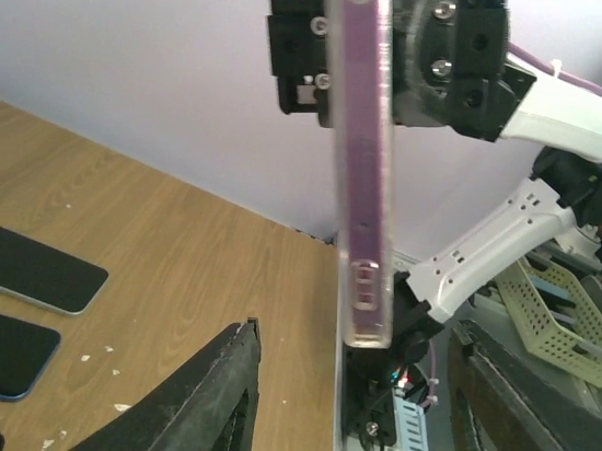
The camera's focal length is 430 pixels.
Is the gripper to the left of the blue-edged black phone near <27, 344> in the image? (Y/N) N
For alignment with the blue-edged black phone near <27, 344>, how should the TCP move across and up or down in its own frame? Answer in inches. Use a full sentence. Move the gripper 11.6 inches to the left and 8.7 inches down.
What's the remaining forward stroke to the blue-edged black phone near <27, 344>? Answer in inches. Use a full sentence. The fingertips would draw level with the blue-edged black phone near <27, 344> after a forward move of 8.6 inches.
